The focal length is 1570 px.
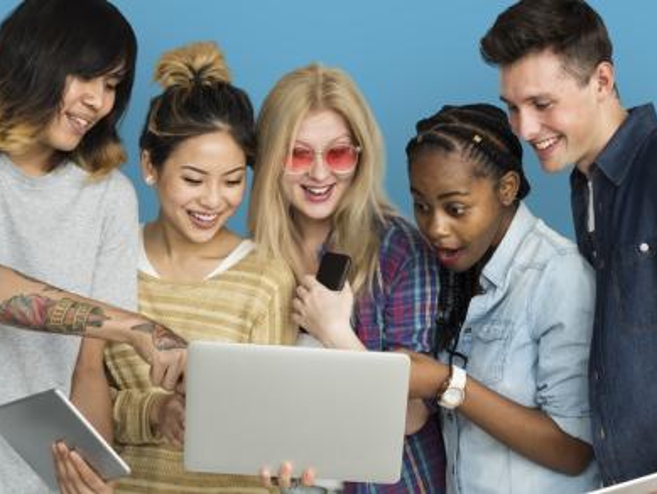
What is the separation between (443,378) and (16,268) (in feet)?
3.00

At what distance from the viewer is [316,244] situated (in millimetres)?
3627

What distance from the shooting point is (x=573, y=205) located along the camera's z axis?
3.46m

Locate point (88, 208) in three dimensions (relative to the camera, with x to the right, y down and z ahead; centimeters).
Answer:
(-51, -8, 331)

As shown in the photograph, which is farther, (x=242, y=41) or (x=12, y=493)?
(x=242, y=41)

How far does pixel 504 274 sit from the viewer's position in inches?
133

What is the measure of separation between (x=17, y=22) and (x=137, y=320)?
26.9 inches

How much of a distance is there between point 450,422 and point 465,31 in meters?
1.41

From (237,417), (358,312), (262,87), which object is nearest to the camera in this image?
(237,417)

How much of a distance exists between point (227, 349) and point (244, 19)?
1.85 meters

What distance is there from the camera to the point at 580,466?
3.34 meters

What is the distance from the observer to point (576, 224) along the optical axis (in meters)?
3.45

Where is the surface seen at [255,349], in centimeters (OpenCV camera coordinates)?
(-13, 19, 285)

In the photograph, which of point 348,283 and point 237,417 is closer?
point 237,417

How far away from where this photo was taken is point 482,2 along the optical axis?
4.45 meters

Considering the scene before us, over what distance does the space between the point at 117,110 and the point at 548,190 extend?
1455mm

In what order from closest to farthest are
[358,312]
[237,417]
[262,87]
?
1. [237,417]
2. [358,312]
3. [262,87]

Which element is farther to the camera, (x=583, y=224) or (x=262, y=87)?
(x=262, y=87)

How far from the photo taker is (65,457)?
121 inches

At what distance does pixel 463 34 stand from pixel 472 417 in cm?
150

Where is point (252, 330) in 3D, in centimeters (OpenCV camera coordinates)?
(-17, 18, 343)

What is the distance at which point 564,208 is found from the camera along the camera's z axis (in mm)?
4386

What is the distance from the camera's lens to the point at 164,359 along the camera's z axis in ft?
10.1
